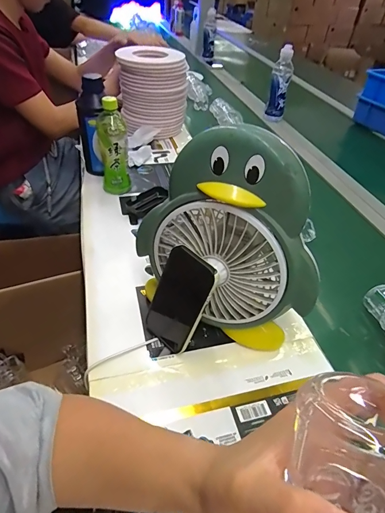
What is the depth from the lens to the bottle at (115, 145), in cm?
74.4
